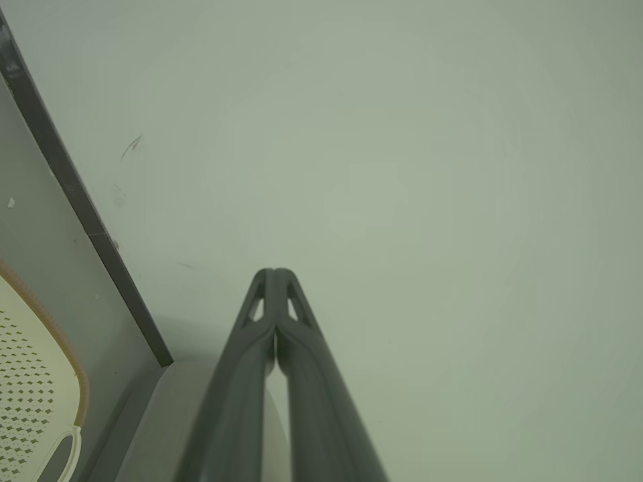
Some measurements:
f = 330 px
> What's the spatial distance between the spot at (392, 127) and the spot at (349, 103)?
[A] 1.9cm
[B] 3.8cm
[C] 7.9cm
[C] 7.9cm
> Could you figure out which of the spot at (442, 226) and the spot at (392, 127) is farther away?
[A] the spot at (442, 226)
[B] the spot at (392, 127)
[A] the spot at (442, 226)
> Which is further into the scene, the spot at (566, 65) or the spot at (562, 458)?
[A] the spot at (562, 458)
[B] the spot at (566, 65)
[A] the spot at (562, 458)
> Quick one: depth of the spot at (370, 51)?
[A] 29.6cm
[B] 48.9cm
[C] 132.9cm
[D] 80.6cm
[B] 48.9cm
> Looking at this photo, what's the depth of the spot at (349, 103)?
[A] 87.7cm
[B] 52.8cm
[B] 52.8cm
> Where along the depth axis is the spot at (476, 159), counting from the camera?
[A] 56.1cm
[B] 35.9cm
[A] 56.1cm
